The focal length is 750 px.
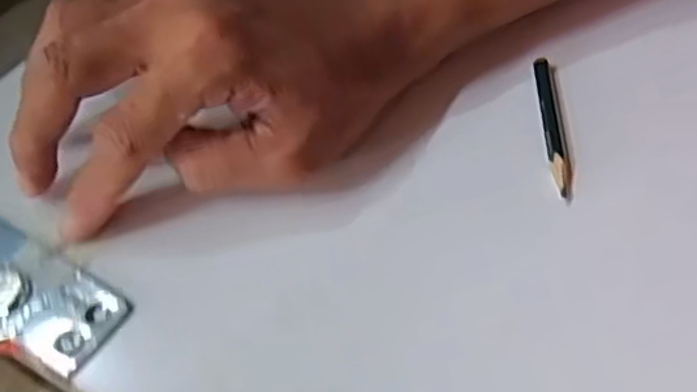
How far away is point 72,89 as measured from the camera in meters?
0.265

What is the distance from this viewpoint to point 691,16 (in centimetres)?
35.4

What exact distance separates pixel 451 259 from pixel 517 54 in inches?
4.29

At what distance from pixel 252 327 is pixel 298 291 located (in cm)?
2.2

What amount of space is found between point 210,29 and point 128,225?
83 mm

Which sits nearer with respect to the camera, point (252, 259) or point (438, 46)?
point (252, 259)

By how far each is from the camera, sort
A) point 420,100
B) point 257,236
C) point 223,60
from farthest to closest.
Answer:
1. point 420,100
2. point 257,236
3. point 223,60

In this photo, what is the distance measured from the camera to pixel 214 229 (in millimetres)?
286

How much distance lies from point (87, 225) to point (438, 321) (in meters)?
0.133

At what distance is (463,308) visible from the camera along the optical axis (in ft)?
0.907

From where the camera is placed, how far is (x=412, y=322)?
0.271m

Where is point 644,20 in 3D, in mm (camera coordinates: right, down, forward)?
(144, -86, 352)

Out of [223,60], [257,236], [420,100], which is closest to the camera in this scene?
[223,60]

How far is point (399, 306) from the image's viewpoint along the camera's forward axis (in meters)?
0.274

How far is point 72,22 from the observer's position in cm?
28.0

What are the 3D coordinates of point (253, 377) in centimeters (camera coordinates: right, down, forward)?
(-3.1, 6.0, 25.1)

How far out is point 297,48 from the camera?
0.270 m

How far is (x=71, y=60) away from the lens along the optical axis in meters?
0.262

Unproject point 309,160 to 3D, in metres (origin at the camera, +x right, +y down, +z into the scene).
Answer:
(-0.014, -0.013, 0.278)

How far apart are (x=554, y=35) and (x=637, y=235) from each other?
104 millimetres

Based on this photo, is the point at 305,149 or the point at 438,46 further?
the point at 438,46

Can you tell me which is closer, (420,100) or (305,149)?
(305,149)

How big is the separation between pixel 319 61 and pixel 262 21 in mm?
25
